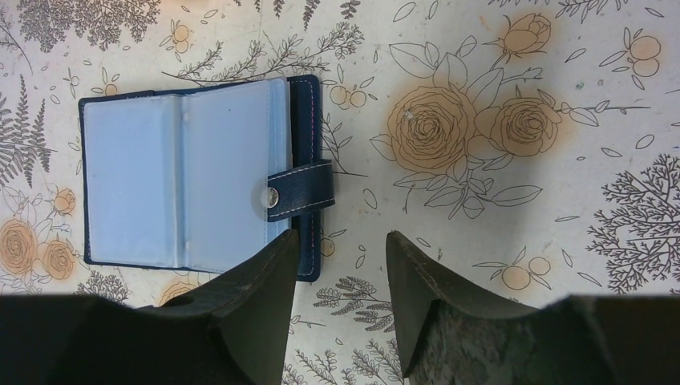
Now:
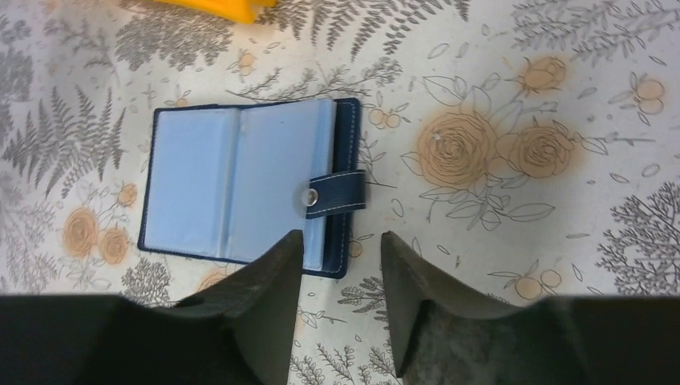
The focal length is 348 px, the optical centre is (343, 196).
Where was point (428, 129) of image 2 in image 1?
[399, 107]
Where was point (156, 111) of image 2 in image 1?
[81, 101]
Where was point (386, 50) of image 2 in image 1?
[343, 13]
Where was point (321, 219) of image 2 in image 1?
[285, 221]
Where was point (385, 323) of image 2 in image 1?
[366, 324]
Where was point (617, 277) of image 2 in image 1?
[609, 261]
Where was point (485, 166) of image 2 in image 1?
[464, 146]
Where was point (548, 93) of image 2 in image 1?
[531, 57]
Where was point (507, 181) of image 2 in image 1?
[489, 162]
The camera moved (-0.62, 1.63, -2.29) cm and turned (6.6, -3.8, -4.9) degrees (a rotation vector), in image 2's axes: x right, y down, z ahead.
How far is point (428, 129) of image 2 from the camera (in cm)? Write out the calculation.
In image 1: (399, 107)
Lens distortion: small
Without the rotation = (399, 107) rotated by (-6.6, 3.8, 4.9) degrees = (427, 154)
Disparity in y = 154 - 129 = 25 px
Pixels from centre = 154 - 196 = -42 px
Depth = (focal length * move down - pixels from centre * move ahead) / disparity = (348 * 1.63 - (-42) * (-2.29)) / 25 = (567.24 - 96.18) / 25 = 471.06 / 25 = 18.8 cm
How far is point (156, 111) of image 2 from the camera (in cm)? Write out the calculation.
In image 1: (81, 101)
Lens distortion: small
Without the rotation = (81, 101) rotated by (-6.6, 3.8, 4.9) degrees = (128, 127)
Disparity in x = 128 - 156 = -28 px
Pixels from centre = 128 - 343 = -215 px
Depth = (focal length * move right - pixels from centre * move ahead) / disparity = (348 * (-0.62) - (-215) * (-2.29)) / (-28) = (-215.76 - 492.35) / (-28) = -708.11 / (-28) = 25.3 cm
